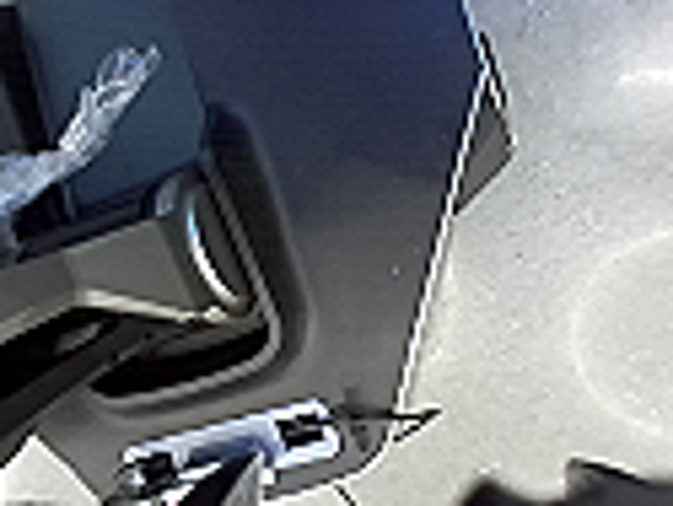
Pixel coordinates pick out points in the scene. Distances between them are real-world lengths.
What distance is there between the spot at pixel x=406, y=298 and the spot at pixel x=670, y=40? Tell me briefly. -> Around 51.7 cm, point to point.
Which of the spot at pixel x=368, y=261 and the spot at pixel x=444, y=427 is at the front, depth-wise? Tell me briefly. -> The spot at pixel x=368, y=261 is closer.
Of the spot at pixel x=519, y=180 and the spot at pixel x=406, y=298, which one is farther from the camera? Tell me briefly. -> The spot at pixel x=519, y=180 is further away.
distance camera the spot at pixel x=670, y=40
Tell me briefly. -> 60.1 cm or so.
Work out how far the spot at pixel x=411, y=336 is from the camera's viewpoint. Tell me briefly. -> The depth is 40.0 cm.
